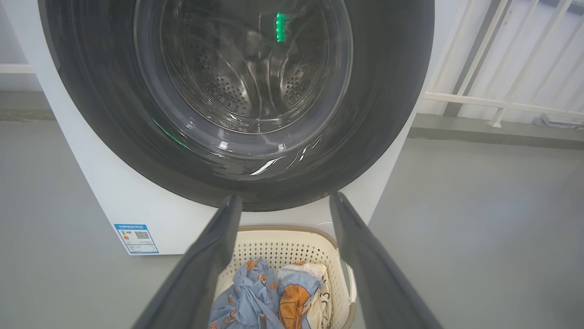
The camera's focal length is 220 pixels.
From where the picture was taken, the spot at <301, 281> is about 44.9 centimeters away.
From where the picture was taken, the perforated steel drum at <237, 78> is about 37.9 centimeters away.
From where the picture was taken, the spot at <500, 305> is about 51.3 centimeters away.
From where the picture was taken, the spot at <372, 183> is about 47.1 centimeters away.
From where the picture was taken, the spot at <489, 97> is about 130.5 centimeters away.
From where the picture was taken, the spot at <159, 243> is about 50.3 centimeters away.
